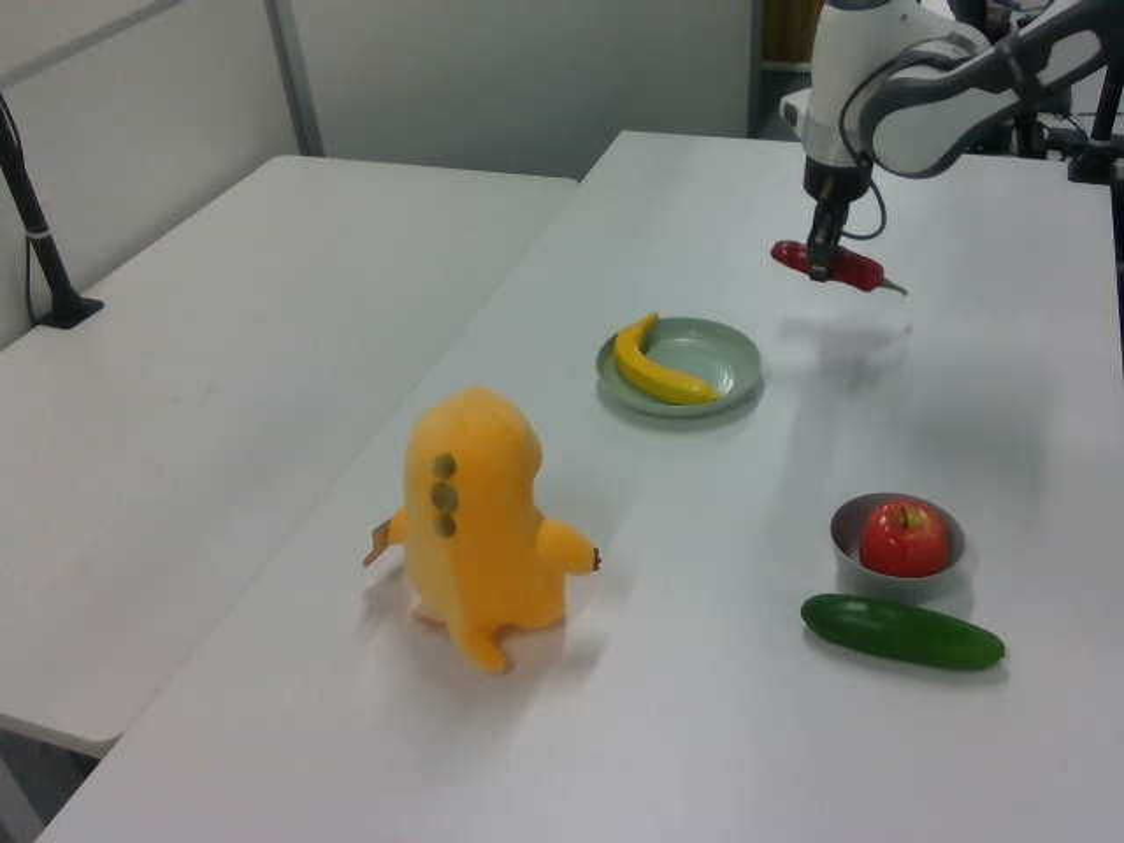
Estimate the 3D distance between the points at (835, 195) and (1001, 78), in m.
0.27
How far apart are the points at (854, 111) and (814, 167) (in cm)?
9.1
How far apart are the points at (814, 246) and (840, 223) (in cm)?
4.7
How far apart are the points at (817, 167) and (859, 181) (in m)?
0.05
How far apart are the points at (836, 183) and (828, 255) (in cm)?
8.8
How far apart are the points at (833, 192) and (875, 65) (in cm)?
16.0
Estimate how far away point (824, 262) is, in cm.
125.8
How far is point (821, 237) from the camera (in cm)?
121.5
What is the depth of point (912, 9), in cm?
104.3
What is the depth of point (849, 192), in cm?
119.1
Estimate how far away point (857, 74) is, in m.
1.07
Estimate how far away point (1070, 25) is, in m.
0.90
